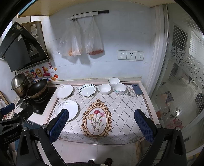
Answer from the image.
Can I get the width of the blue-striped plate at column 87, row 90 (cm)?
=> 18.9 cm
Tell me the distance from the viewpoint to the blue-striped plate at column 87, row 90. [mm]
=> 789 mm
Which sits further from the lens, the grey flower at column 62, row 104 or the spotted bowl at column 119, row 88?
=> the spotted bowl
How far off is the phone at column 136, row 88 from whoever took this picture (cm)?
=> 75.1 cm
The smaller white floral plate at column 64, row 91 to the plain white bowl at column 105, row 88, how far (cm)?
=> 45.0 cm
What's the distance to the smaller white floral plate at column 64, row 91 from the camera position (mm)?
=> 795 mm
